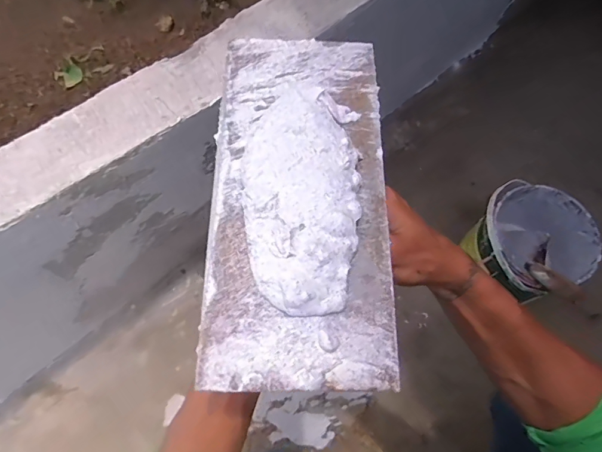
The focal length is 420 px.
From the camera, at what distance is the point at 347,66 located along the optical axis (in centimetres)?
31.3

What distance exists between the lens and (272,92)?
0.980 ft

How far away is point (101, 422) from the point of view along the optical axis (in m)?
0.76

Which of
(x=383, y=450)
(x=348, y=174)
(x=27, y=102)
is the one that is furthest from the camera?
(x=383, y=450)

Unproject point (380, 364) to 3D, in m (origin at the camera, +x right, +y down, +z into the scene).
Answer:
(0.044, 0.076, 0.234)

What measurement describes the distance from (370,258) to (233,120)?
5.16 inches

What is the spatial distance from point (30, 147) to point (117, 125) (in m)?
0.10

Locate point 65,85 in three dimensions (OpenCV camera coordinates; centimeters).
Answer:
(-32.0, -19.1, 57.7)

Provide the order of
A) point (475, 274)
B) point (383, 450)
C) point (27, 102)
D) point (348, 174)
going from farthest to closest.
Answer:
point (383, 450)
point (27, 102)
point (475, 274)
point (348, 174)

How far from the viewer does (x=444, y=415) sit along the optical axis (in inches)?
29.17

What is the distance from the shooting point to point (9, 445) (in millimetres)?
714

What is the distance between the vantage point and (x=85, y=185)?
500 millimetres

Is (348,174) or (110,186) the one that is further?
(110,186)

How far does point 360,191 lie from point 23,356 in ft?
2.46

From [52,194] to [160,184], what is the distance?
0.15 m

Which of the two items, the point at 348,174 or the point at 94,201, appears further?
the point at 94,201

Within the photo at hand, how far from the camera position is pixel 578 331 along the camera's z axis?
825 millimetres

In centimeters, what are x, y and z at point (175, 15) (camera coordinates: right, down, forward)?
(-18.7, -31.2, 63.0)

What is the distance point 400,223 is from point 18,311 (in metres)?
0.72

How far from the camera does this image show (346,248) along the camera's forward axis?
0.24m

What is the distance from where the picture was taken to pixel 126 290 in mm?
807

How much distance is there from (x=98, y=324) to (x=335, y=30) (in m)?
0.66

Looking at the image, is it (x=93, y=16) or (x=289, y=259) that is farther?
(x=93, y=16)
